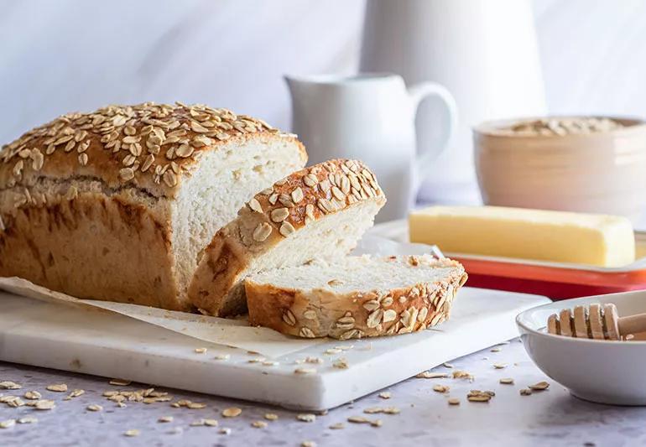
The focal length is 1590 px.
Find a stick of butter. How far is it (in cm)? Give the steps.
Location: (526, 233)
Opposite edges: (408, 225), (633, 243)
Span in pixels = √((633 − 408)² + (243 − 225)²) = 226 px
Real span ≈ 11.7 cm
Depth = focal length × real span ÷ span in pixels = 1590 × 11.7 ÷ 226 = 82.3 cm
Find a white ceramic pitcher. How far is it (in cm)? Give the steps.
Location: (369, 127)
Opposite edges: (285, 79), (431, 163)
Span in pixels = √((431 − 285)² + (163 − 79)²) = 168 px
Real span ≈ 10.0 cm
Depth = focal length × real span ÷ span in pixels = 1590 × 10.0 ÷ 168 = 94.6 cm
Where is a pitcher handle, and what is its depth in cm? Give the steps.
Location: (452, 120)
Opposite edges: (420, 182), (435, 82)
Span in pixels = √((435 − 420)² + (182 − 82)²) = 101 px
Real span ≈ 6.3 cm
Depth = focal length × real span ÷ span in pixels = 1590 × 6.3 ÷ 101 = 99.2 cm
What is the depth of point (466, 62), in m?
1.017
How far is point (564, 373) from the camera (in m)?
0.643
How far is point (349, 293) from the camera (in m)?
0.691
